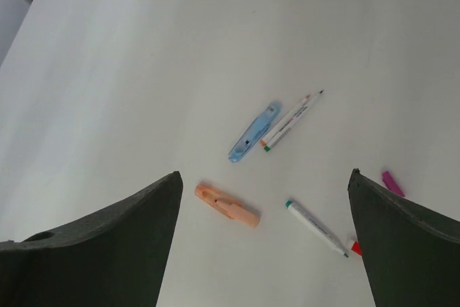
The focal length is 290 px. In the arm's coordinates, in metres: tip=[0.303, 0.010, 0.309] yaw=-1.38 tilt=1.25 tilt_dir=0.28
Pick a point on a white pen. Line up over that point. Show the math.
White pen: at (298, 212)
Spot straight below the gripper: (320, 223)
Offset right in the image ≈ -0.030 m
Offset up in the image ≈ 0.016 m
Image right, in the arm's axes = (cos(yaw), sin(yaw)) = (cos(-1.38), sin(-1.38)) = (0.190, -0.982)
Image up, in the arm's axes = (-sin(yaw), cos(yaw)) = (0.982, 0.190)
Move = offset right · image right + offset up · image up = -0.030 · (0.190, -0.982) + 0.016 · (0.982, 0.190) = (0.010, 0.033) m
New position = tip + move = (0.303, 0.010) + (0.010, 0.033) = (0.313, 0.043) m
Length of the move = √(0.010² + 0.033²) = 0.034 m
Lined up to begin with (within 0.02 m)? 0.034 ≥ 0.02, so no
